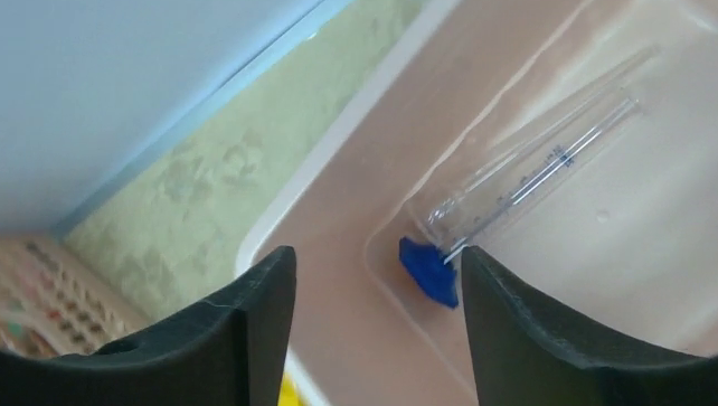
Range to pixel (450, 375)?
Roughly 30.1 centimeters
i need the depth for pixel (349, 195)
Roughly 26.0 centimeters
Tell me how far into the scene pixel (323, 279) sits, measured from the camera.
Roughly 28.3 centimeters
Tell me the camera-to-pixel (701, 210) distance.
Roughly 26.6 centimeters
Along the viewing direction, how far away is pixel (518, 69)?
Roughly 28.0 centimeters
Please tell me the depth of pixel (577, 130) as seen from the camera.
Roughly 29.8 centimeters
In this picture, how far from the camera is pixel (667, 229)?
Roughly 27.5 centimeters
